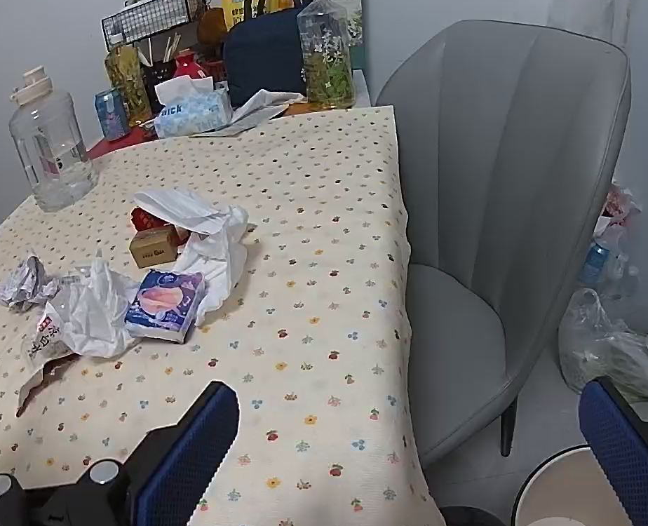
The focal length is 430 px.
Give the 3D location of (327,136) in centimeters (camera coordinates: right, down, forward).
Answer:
(0.1, -18.9, 62.8)

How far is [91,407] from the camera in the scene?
28.5cm

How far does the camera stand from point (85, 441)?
0.851 feet

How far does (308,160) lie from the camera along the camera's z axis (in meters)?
0.565

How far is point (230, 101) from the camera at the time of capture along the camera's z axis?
2.671 ft

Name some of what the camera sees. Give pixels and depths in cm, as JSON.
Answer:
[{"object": "white bin", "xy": [555, 487], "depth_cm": 51.6}, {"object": "grey chair", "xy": [513, 199], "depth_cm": 59.6}]

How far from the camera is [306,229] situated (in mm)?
428

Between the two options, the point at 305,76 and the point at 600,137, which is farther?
the point at 305,76

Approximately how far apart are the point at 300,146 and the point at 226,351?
37.6 cm

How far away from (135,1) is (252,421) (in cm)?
113.6

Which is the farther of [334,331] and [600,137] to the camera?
[600,137]

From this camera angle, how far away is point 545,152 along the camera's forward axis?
52.1 cm

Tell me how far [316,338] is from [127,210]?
369 millimetres

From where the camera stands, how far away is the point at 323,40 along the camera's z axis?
0.666m

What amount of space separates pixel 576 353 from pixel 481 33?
2.563 ft

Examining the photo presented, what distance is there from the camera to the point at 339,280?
35.7cm

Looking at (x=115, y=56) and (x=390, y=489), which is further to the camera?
(x=115, y=56)

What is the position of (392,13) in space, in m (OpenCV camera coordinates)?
(0.153, -0.655, 0.987)
